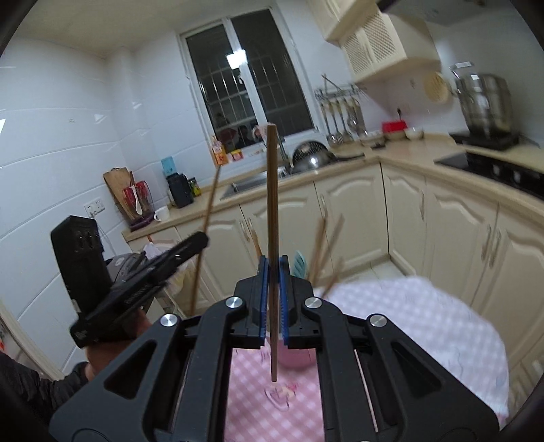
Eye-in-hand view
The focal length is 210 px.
pixel (243,151) vs pixel (210,227) nearer camera: Pixel (210,227).
closest between pixel (123,126) and pixel (435,133): Pixel (435,133).
pixel (367,278) depth from viewpoint: 4.3 ft.
depth reading for pixel (229,274): 4.3 ft.
pixel (155,56) depth estimate: 4.1 ft.
